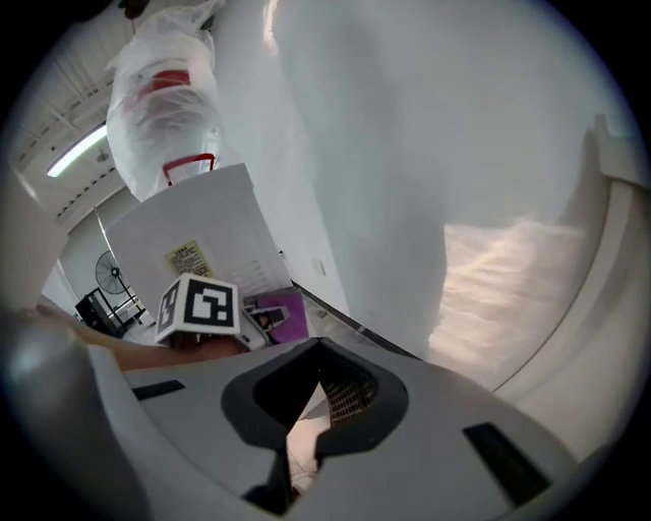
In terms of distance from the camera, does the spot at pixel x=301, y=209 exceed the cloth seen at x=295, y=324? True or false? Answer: True
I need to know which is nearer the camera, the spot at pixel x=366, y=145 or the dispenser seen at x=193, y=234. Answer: It looks like the dispenser seen at x=193, y=234 is nearer.
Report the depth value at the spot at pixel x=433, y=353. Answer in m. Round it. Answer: Maybe 0.42 m.
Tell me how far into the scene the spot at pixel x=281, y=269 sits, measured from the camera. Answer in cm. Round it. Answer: It's roughly 31 cm from the lens.
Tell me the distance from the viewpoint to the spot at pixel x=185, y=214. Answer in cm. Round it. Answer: Somewhere near 19 cm.
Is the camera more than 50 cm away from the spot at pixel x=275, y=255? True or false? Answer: False
